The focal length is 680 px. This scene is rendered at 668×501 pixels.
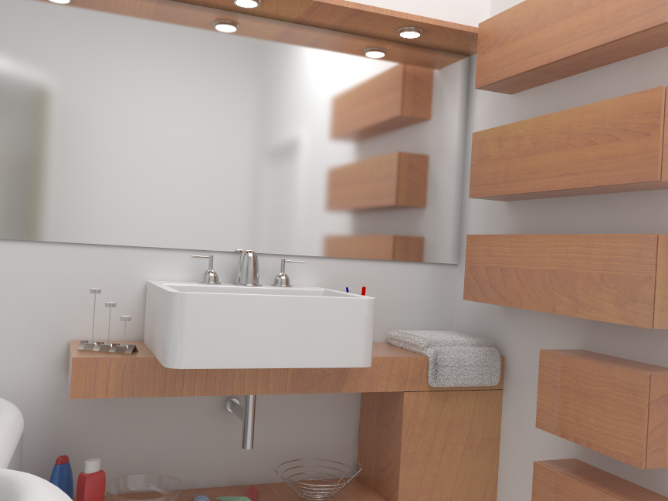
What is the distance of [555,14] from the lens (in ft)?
7.12

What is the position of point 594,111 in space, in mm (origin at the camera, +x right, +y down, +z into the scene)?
(754, -403, 1995)

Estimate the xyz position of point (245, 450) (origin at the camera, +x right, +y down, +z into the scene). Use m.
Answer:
(-0.33, 0.75, 2.57)

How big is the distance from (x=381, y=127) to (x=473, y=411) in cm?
115

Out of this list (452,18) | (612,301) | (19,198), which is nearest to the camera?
(612,301)

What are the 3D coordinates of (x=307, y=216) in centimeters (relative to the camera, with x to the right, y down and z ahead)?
(-10, -13, 264)

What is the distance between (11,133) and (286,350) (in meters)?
1.17

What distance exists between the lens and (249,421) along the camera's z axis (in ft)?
7.60

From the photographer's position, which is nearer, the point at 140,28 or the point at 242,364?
the point at 242,364

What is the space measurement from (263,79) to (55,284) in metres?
1.05

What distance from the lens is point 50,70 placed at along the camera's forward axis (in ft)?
7.49

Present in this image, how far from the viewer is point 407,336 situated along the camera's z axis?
2.61 m

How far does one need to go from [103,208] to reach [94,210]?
0.10 feet

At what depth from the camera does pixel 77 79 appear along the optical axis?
7.60 feet

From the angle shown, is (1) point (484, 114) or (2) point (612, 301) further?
(1) point (484, 114)

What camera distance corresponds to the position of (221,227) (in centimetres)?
252

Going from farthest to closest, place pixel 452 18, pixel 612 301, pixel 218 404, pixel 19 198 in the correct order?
pixel 452 18
pixel 218 404
pixel 19 198
pixel 612 301

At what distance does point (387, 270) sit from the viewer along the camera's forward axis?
2789mm

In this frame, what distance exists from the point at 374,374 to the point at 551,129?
100 centimetres

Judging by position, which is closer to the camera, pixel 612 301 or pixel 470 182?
pixel 612 301

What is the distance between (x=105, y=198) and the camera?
2358mm

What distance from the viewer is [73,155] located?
232 centimetres

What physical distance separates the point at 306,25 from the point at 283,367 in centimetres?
134
